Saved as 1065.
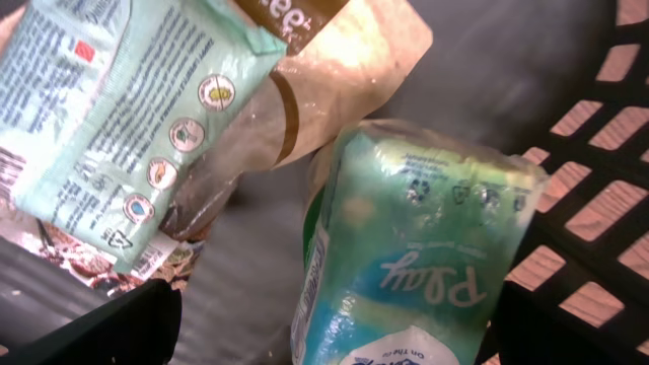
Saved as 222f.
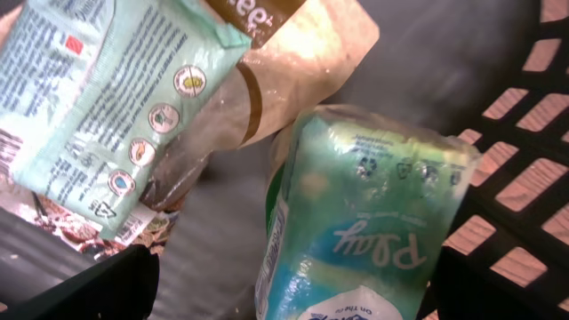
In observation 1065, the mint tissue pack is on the right.
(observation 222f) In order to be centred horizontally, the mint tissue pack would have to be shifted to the left.
